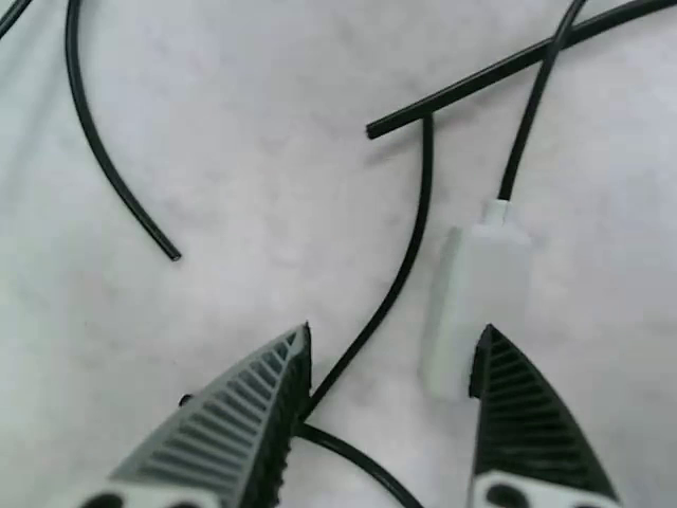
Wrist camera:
the point at 671,50 range from camera:
13 cm
the point at 547,279 depth (from camera):
14 cm
nearer item, the point at 385,295 vs the point at 15,307:
the point at 385,295
